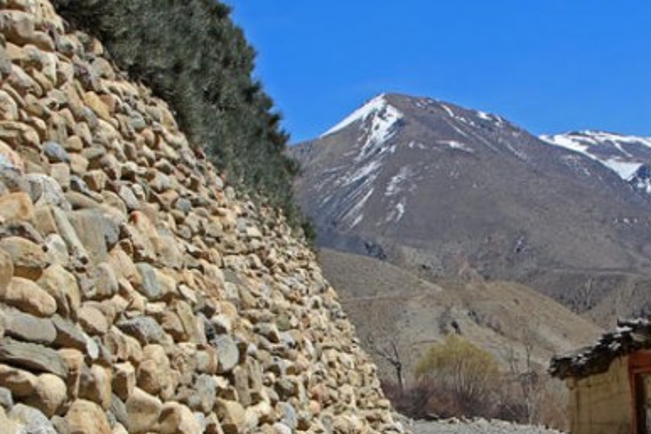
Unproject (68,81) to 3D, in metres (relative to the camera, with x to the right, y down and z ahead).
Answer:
(-1.54, -0.80, 5.53)

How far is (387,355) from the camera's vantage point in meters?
34.9

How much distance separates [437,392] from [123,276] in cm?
2349

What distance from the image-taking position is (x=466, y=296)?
4726 cm

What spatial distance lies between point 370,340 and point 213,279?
3283 centimetres

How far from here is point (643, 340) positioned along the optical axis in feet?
33.4

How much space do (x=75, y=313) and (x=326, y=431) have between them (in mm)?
3016

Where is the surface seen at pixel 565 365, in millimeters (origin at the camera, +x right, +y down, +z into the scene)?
(4137, 2548, 14547)

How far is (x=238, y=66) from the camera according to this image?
34.0 ft

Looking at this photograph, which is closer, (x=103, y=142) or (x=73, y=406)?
(x=73, y=406)

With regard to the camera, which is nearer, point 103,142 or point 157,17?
point 103,142

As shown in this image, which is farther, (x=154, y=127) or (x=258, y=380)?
(x=154, y=127)

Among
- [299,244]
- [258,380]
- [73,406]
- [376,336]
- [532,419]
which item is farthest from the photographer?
[376,336]

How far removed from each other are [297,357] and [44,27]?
8.96 ft

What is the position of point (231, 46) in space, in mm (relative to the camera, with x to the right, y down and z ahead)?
(-1041, -1909, 10268)

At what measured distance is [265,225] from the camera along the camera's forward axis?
27.3 ft

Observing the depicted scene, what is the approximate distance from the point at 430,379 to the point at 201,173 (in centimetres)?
2226

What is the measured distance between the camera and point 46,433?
289 centimetres

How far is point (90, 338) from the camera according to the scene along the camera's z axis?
11.4 feet

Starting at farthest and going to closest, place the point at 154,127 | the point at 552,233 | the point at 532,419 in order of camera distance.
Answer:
the point at 552,233 > the point at 532,419 > the point at 154,127

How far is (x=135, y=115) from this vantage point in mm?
6299

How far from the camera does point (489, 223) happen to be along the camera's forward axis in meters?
76.5

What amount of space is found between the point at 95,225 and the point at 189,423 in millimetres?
1039
